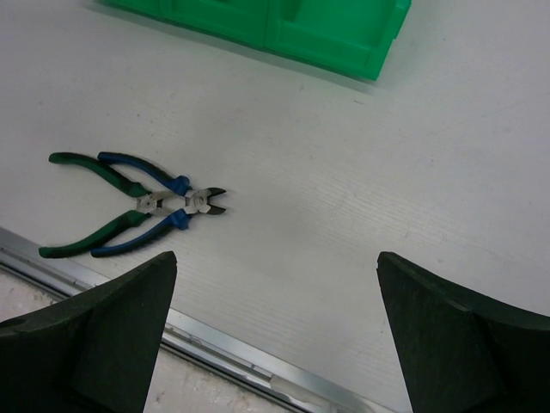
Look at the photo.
### How far must I push the gripper forward so the fingertips line up with the bright green six-compartment plastic tray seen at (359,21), in m?
0.313

### What forward advance puts the fingertips level with the pliers, in m?
0.152

### The pliers sideways from the fingers: how far, in m?
0.130 left

### Is the bright green six-compartment plastic tray located at the right of the gripper, in this picture?
Yes

